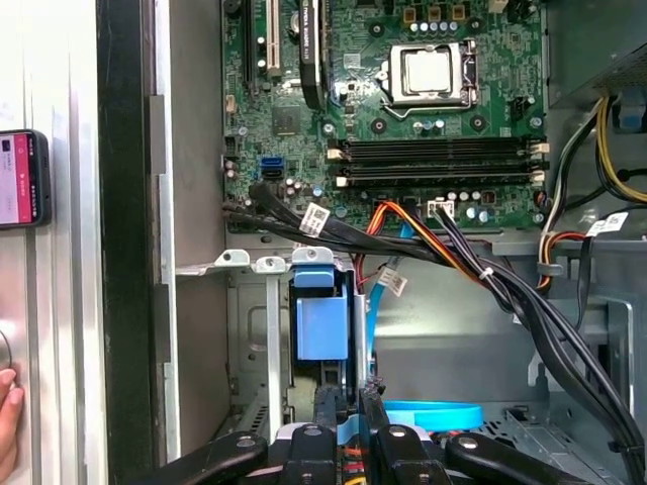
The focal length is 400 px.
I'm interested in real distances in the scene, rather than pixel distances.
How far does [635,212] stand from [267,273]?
232 mm

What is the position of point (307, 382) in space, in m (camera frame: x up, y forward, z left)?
(-0.059, 0.175, 0.007)

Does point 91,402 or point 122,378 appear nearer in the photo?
point 122,378

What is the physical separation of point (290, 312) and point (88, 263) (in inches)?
9.65

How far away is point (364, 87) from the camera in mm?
306

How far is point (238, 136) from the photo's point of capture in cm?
30.4

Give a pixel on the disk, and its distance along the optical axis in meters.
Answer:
(321, 323), 0.169 meters

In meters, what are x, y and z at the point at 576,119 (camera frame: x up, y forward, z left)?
(0.099, 0.308, -0.197)

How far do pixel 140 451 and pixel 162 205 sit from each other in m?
0.097

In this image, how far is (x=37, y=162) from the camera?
0.321 metres

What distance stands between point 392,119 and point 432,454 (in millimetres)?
253

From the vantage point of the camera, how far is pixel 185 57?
22.9 cm

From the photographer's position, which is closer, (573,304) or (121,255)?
(121,255)

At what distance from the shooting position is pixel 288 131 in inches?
12.12

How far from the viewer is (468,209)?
296 millimetres

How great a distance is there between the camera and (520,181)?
11.68 inches

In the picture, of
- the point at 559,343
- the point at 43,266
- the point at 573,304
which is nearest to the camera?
the point at 559,343

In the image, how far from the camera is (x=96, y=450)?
0.338 meters
